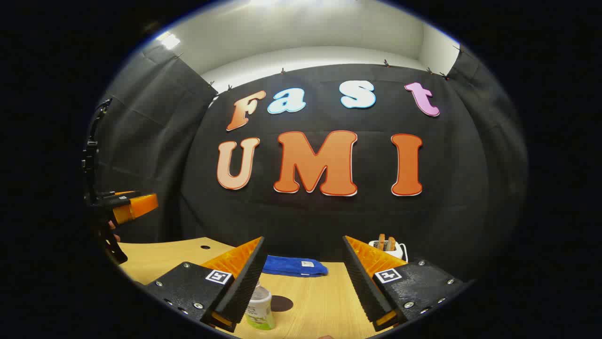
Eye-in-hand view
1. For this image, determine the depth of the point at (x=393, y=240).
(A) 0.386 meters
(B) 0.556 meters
(A)
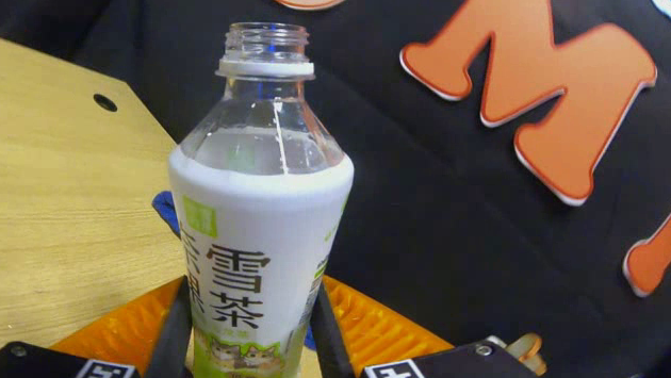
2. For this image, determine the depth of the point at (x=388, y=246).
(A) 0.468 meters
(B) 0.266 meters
(A)
